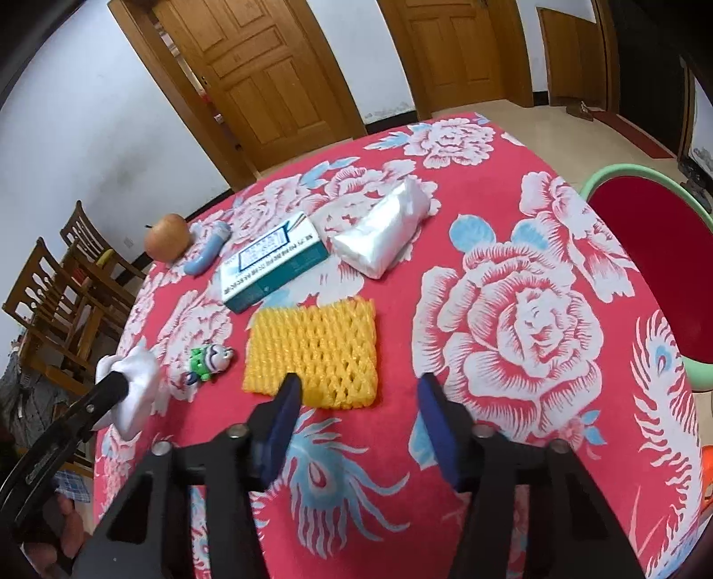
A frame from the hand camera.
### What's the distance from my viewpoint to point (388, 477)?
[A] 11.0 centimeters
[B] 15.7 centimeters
A

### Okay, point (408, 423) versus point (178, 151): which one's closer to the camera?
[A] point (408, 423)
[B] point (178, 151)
A

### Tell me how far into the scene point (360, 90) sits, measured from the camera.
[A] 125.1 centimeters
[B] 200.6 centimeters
A

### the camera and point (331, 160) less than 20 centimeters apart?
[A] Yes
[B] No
B

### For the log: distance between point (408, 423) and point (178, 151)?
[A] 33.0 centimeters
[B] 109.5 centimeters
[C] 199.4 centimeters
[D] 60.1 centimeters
C

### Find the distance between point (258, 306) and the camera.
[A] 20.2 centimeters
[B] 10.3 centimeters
A

